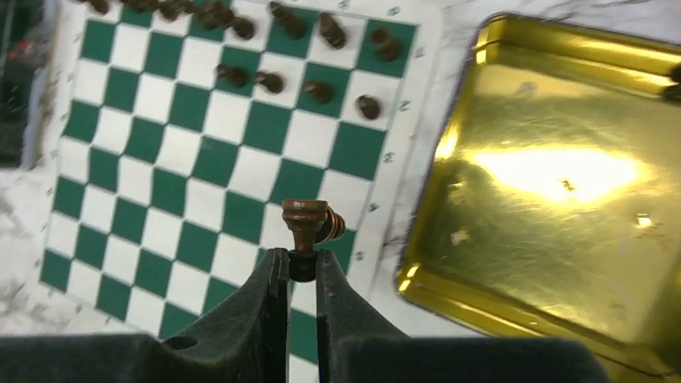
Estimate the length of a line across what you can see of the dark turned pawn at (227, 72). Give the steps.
Actual size ≈ 2.4 cm
Endpoints: (217, 67), (246, 81)
Size in pixels = √((246 − 217)² + (81 − 67)²) = 32 px
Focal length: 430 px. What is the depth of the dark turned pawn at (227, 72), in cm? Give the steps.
Distance from the camera = focal length × actual size ÷ size in pixels = 430 × 2.4 ÷ 32 = 32.2 cm
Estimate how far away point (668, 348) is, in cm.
24.9
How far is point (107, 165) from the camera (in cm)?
39.0
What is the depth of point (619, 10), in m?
0.257
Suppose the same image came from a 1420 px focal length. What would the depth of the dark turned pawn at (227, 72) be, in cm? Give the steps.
Distance from the camera = focal length × actual size ÷ size in pixels = 1420 × 2.4 ÷ 32 = 106.5 cm
